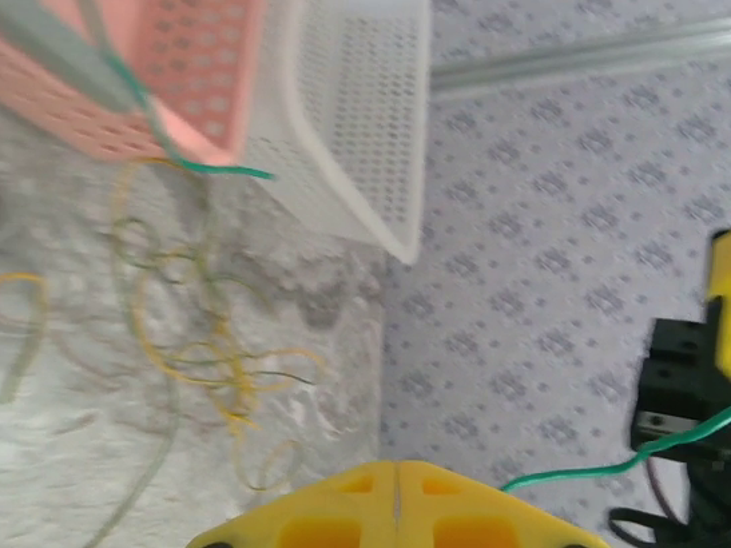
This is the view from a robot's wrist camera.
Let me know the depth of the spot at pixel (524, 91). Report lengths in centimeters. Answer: 80.0
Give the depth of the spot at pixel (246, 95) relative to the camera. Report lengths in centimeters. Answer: 27.9
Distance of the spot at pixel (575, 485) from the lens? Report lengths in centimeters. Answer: 65.0
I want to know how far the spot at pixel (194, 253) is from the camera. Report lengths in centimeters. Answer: 36.3
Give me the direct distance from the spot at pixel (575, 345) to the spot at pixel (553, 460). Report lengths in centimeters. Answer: 15.4
